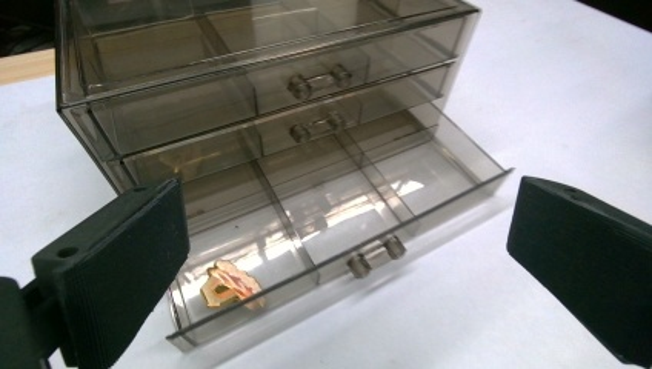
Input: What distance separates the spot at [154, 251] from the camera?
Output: 0.075 m
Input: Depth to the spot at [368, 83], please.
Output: 0.207 m
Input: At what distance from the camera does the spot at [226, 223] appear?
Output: 0.220 m
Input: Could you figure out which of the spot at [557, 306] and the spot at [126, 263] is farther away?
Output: the spot at [557, 306]
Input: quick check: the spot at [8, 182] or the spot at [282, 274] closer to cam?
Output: the spot at [282, 274]
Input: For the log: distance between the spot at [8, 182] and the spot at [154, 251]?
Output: 0.247 m
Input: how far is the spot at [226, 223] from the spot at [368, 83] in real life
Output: 0.128 m
